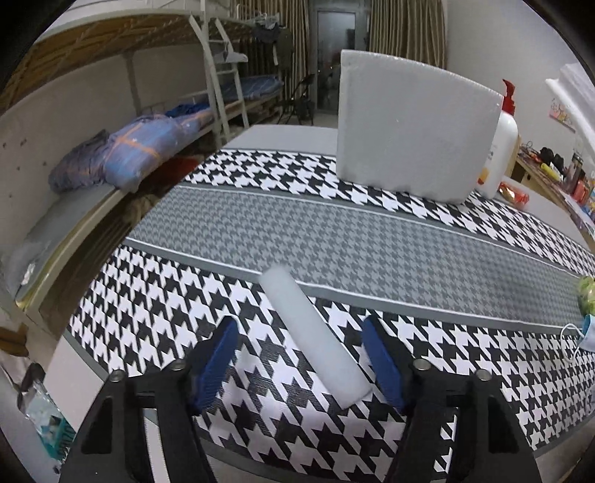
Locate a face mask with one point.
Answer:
(587, 334)

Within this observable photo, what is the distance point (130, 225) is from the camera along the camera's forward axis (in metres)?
1.212

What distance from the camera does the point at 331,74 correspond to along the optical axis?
2.735m

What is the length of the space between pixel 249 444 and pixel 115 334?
0.439 feet

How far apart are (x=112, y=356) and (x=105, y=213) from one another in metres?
1.153

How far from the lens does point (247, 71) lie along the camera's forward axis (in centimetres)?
273.2

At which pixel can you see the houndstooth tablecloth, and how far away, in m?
[372,245], 0.195 m

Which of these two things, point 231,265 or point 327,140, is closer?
point 231,265

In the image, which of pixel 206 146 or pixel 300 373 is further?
pixel 206 146

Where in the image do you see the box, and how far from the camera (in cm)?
(413, 126), 18.7 cm

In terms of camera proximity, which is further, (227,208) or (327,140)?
(327,140)

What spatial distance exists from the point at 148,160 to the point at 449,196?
3.879ft

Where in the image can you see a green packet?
[587,296]

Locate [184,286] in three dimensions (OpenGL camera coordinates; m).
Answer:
(-0.092, -0.022, -0.168)

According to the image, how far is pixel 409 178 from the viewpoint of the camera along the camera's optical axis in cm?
23.7

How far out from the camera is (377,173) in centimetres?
24.6

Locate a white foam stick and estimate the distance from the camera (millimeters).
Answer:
[314, 336], 137 millimeters

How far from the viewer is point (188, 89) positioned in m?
2.090

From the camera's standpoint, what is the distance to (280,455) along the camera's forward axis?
3.58 inches

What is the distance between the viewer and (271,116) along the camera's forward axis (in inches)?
112.17

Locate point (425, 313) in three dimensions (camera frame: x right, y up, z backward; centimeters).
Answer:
(9.4, -4.1, -14.8)

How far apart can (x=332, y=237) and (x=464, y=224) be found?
16.8 cm
